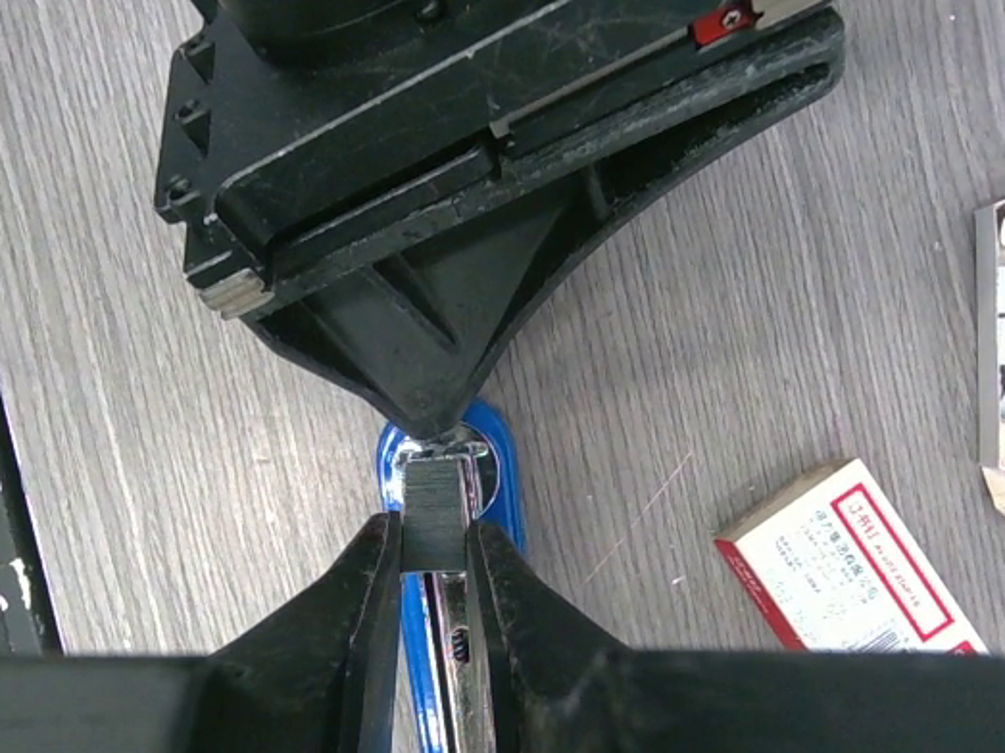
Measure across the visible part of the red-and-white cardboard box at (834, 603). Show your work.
Physical size ≈ 4.0 cm
Endpoints: (783, 638), (919, 548)
Apparent size = √((919 − 783)² + (638 − 548)²) = 163 px
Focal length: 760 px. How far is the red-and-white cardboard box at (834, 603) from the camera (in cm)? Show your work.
Depth = focal length × physical size ÷ apparent size = 760 × 4.0 ÷ 163 = 18.7 cm
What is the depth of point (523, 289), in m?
0.148
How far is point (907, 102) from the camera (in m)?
0.195
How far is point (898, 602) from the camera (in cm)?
18.6
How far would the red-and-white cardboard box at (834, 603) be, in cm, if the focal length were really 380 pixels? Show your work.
Depth = focal length × physical size ÷ apparent size = 380 × 4.0 ÷ 163 = 9.3 cm
